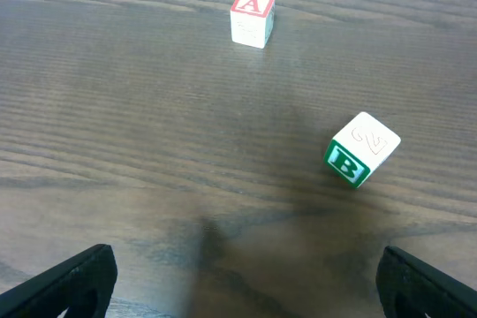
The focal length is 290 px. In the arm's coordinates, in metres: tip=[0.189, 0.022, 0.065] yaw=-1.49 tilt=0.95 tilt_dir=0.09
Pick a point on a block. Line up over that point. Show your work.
Block: at (367, 141)
Where the gripper would land: (243, 282)
Error right in the image ≈ 0.074 m
Error up in the image ≈ 0.076 m
Image right, in the arm's axes = (cos(yaw), sin(yaw)) = (cos(-1.49), sin(-1.49)) = (0.081, -0.997)
Image up, in the arm's axes = (-sin(yaw), cos(yaw)) = (0.997, 0.081)
Move = error right · image right + error up · image up = 0.074 · (0.081, -0.997) + 0.076 · (0.997, 0.081) = (0.082, -0.068) m
Target = tip + move = (0.189, 0.022) + (0.082, -0.068) = (0.271, -0.046) m
Distance to move = √(0.082² + (-0.068)²) = 0.107 m
Lined up before the move (within 0.02 m)? 0.107 ≥ 0.02, so no
